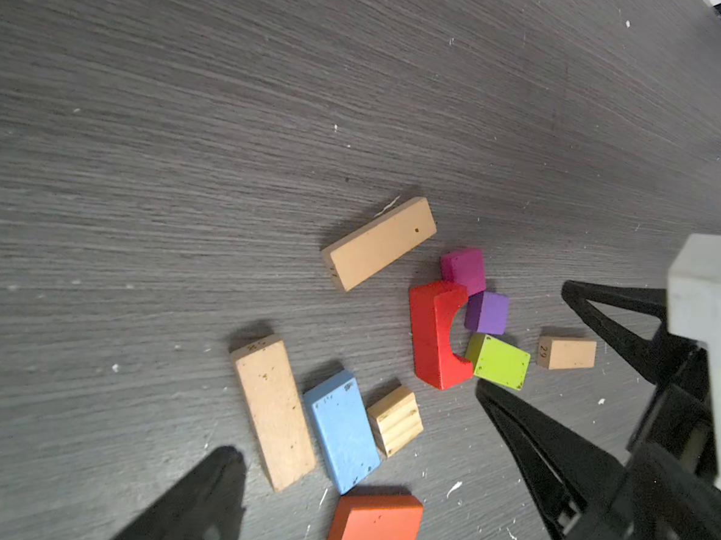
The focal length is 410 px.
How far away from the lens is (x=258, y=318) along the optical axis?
0.24 meters

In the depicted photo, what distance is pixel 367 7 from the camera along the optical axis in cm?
24.7

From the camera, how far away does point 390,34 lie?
0.26 metres

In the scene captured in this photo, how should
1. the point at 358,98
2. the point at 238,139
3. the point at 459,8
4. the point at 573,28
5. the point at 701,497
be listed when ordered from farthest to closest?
the point at 573,28, the point at 459,8, the point at 358,98, the point at 238,139, the point at 701,497

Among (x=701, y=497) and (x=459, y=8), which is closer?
(x=701, y=497)

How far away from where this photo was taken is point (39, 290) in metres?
0.20

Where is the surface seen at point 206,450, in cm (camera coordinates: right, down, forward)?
(-7.6, 8.6, 23.7)

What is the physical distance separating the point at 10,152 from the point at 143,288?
69 millimetres

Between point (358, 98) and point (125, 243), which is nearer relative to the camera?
point (125, 243)

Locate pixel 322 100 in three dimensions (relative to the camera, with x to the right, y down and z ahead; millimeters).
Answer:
(-21, -94, 242)

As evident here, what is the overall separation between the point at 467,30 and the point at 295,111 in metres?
0.15

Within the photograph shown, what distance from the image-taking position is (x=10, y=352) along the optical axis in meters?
0.20

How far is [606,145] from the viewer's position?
1.265ft

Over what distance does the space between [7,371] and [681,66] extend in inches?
26.52

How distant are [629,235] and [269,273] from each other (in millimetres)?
403

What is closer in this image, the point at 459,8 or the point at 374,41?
the point at 374,41

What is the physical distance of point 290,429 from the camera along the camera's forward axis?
9.50 inches

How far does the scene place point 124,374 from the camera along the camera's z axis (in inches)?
8.47

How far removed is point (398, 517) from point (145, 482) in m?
0.15

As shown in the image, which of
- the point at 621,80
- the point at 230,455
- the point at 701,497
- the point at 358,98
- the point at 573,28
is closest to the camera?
the point at 701,497

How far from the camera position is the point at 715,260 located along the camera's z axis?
4.85 inches

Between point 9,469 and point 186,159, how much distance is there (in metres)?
0.14

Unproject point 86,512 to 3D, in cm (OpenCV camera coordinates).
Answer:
(-11.8, 9.9, 21.6)
